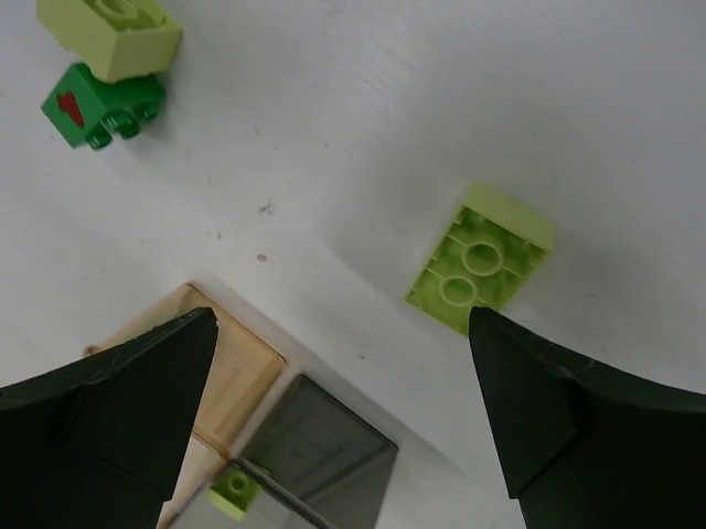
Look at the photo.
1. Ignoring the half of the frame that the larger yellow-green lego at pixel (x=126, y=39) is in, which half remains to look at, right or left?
Right
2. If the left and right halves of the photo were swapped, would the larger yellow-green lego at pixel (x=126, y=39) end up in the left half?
No
